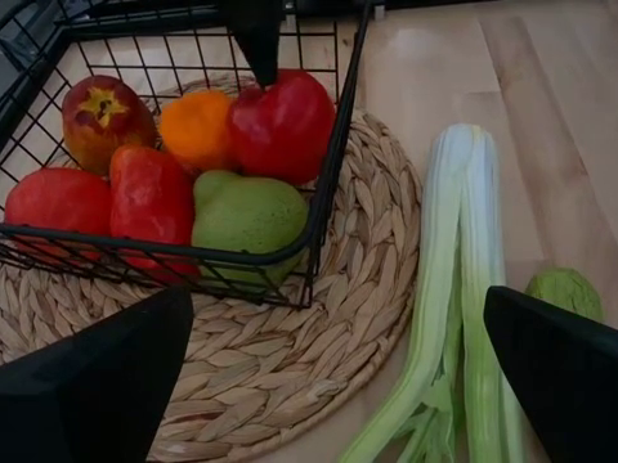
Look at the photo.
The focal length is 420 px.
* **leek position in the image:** (460, 245)
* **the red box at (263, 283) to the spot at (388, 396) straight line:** No red box in this image.
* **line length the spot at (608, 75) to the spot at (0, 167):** 60.3 centimetres.
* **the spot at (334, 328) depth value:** 28.1 centimetres.
